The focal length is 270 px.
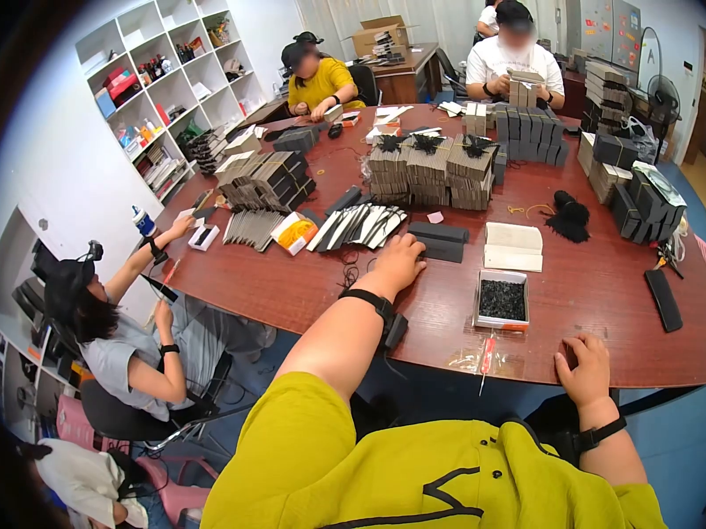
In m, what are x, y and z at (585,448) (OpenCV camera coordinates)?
(0.355, 0.292, 0.229)

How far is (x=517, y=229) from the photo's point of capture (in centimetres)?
52.9

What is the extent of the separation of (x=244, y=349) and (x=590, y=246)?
135.3cm

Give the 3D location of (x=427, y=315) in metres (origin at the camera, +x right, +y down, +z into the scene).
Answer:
(0.141, 0.097, 0.496)

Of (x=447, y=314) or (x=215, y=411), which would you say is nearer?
(x=447, y=314)

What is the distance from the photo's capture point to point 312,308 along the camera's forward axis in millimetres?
581

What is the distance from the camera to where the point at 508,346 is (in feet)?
1.349

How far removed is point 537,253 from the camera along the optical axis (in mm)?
478

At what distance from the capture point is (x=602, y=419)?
231 millimetres

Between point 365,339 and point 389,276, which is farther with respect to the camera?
point 389,276

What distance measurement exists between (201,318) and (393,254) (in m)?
0.842

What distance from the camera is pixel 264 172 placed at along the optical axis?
76.2cm

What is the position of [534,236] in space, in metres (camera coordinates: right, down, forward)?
(0.394, -0.066, 0.499)

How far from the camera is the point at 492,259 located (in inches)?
20.29

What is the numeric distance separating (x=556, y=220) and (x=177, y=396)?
1141 millimetres

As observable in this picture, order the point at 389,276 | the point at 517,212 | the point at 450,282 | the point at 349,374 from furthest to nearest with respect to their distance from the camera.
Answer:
the point at 517,212 → the point at 450,282 → the point at 389,276 → the point at 349,374

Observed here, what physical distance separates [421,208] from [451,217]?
8.5cm

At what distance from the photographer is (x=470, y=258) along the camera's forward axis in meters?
0.555

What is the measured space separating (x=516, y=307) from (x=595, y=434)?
290 millimetres

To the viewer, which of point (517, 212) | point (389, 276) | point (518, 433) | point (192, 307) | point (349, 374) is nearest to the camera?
point (518, 433)

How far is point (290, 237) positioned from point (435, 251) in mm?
382

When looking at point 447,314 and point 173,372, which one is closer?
point 447,314

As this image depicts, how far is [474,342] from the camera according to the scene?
17.22 inches
